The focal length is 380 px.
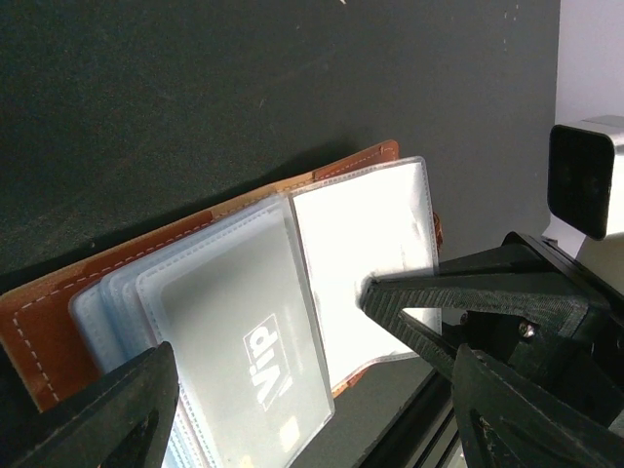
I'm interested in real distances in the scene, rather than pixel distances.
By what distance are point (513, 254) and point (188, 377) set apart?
0.15m

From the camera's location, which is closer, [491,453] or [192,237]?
[491,453]

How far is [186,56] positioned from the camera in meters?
0.11

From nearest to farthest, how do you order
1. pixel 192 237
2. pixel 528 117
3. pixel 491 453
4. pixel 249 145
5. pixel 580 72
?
1. pixel 491 453
2. pixel 192 237
3. pixel 249 145
4. pixel 528 117
5. pixel 580 72

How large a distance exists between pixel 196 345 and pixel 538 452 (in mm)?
82

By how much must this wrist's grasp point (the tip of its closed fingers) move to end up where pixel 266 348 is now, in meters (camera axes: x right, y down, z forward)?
(-0.016, 0.004, 0.031)

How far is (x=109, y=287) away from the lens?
9.0 centimetres

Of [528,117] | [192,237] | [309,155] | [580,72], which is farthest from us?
[580,72]

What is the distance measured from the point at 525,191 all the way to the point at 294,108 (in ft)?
1.27

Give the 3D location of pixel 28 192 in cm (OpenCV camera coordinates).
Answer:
(-6.3, -1.0, 8.4)

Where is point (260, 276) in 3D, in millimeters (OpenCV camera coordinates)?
(-16, 12, 122)

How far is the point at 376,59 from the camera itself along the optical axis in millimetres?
184

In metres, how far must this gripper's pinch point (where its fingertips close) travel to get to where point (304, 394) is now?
0.06

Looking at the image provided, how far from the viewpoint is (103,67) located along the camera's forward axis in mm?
93

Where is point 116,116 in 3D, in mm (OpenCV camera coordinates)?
(-50, -31, 97)

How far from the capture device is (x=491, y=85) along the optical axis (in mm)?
316

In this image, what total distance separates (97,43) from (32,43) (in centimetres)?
1.4

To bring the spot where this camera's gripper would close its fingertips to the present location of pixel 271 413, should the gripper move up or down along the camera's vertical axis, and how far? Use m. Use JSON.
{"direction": "down", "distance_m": 0.027}

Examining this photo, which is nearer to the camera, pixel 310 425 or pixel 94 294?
pixel 94 294

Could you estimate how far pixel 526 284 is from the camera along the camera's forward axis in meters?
0.15

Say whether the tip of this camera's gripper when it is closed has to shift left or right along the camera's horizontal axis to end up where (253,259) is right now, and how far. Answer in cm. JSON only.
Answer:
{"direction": "left", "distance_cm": 1.9}

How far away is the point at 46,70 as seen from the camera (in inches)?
3.33

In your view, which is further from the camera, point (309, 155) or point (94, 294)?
point (309, 155)

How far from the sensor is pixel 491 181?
0.34 metres

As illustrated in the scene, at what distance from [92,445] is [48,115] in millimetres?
70

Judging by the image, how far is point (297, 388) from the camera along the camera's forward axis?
5.54 inches

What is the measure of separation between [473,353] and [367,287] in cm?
8.0
